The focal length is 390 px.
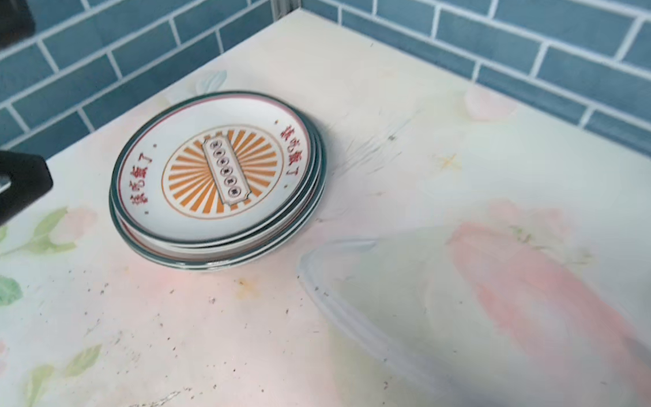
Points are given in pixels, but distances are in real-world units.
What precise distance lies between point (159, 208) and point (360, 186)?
0.18 metres

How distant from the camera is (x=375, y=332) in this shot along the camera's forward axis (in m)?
0.28

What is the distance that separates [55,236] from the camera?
1.167 feet

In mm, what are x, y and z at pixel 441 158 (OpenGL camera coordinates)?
(112, 39, -395)

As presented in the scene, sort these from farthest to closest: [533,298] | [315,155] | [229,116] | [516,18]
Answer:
[516,18]
[229,116]
[315,155]
[533,298]

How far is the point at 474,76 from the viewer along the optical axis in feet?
1.63

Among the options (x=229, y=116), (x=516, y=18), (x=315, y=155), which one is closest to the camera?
(x=315, y=155)

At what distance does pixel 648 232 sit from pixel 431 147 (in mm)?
184

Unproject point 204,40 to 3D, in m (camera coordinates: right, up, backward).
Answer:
(-0.177, 0.218, -0.573)

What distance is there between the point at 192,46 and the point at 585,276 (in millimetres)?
531

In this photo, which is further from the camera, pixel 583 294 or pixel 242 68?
pixel 242 68

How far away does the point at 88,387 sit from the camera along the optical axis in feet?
0.87

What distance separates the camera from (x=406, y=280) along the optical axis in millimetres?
312

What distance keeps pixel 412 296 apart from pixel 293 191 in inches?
4.82

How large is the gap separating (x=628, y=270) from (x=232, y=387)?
30.9 cm

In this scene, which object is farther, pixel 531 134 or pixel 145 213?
pixel 531 134

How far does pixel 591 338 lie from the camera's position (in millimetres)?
279

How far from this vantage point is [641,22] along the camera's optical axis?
14.18 inches

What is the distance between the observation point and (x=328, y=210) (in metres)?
0.36

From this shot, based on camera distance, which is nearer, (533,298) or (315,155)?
(533,298)

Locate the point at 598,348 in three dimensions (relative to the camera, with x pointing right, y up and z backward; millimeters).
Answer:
(186, -94, -275)

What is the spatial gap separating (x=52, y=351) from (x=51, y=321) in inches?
1.07

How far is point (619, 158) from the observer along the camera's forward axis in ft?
1.25
